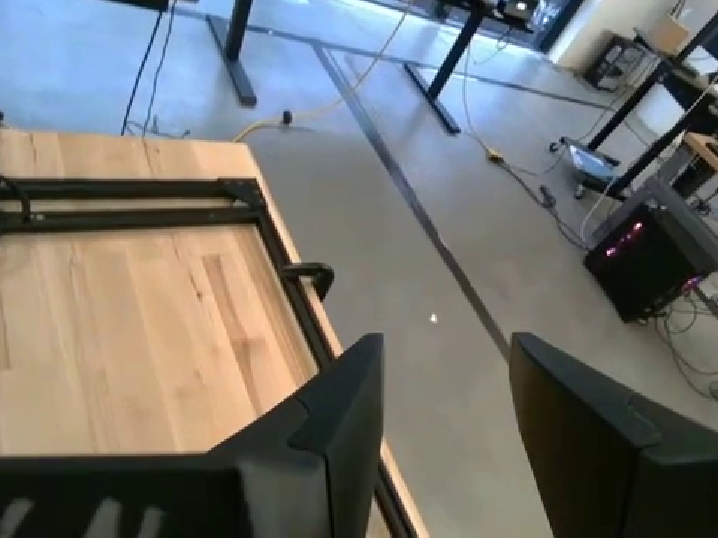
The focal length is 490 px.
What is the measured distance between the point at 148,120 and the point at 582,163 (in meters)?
2.814

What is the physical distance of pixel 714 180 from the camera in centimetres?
286.0

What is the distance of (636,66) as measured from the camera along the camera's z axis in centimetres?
506.7

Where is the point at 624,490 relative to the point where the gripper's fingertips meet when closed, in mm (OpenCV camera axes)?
(12, 9, -50)

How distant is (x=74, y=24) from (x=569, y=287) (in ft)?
9.219

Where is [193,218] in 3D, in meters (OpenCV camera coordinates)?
(-0.233, -0.071, 0.721)

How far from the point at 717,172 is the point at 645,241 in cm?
53.8

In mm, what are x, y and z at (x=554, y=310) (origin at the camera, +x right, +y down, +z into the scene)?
(989, 209, 2375)

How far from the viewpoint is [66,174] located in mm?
689

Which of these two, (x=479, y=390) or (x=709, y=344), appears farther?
(x=709, y=344)

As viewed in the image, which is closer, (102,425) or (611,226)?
(102,425)

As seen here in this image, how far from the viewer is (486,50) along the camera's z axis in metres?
4.697

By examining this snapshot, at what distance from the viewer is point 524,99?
4210mm

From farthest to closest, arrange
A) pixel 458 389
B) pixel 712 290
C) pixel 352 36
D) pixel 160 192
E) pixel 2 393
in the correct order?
pixel 352 36, pixel 712 290, pixel 458 389, pixel 160 192, pixel 2 393

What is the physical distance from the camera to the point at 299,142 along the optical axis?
2.500m

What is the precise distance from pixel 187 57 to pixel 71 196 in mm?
2274

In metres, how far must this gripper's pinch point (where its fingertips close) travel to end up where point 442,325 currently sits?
1.948

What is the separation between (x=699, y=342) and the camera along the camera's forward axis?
2571mm

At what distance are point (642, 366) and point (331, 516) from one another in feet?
8.982

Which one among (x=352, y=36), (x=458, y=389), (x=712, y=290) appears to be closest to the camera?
(x=458, y=389)

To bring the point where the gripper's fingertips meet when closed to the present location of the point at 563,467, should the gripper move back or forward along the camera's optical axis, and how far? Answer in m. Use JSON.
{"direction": "back", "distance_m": 0.032}

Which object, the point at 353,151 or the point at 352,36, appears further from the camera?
the point at 352,36

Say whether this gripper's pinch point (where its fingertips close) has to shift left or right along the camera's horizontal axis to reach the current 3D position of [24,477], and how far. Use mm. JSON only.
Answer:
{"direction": "left", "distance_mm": 46}

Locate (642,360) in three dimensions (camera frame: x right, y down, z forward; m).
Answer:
(1.467, 0.477, 2.376)

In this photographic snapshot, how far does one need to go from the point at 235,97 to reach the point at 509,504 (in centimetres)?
223.9

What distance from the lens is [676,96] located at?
9.641 feet

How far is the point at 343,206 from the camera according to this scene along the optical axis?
7.501ft
